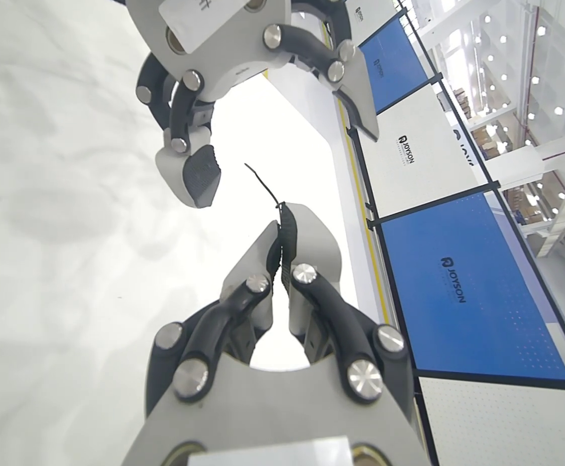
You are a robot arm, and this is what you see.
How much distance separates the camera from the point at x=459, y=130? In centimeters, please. Roughly 204.8 cm from the viewpoint.
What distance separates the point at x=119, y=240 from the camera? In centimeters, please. The camera is 19.8 cm from the point at x=119, y=240.
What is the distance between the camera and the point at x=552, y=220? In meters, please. It's roughly 3.578 m from the lens.
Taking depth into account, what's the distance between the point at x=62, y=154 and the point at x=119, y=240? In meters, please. Estimated: 0.082 m.
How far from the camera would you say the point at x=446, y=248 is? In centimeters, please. Roughly 196.3 cm.
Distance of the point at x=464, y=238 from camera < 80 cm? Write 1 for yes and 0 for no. 0
